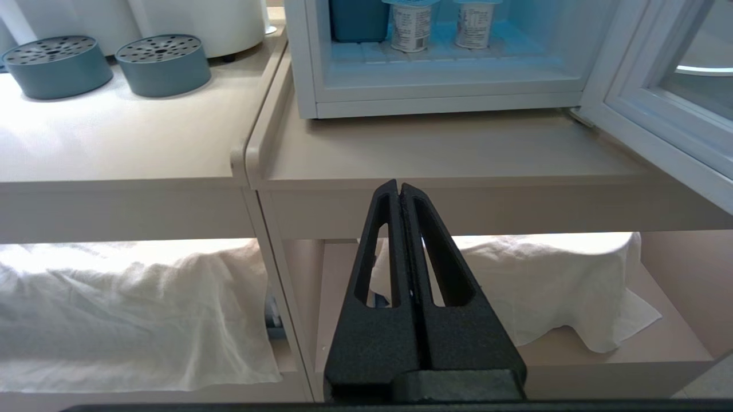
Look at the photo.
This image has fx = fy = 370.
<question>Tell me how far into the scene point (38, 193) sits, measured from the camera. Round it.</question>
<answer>0.41 m.</answer>
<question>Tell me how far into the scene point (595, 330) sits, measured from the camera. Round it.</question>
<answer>0.75 m.</answer>
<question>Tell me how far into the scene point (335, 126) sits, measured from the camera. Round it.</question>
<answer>0.48 m.</answer>
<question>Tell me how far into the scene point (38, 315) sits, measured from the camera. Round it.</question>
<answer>0.74 m.</answer>
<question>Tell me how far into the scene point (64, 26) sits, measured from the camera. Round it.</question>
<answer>0.58 m.</answer>
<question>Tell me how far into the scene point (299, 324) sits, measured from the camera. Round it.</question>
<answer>0.63 m.</answer>
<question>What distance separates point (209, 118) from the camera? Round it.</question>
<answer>0.49 m.</answer>
